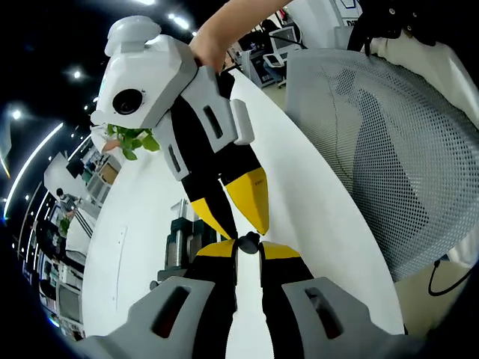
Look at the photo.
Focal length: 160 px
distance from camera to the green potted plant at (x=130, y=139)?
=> 56.0 centimeters
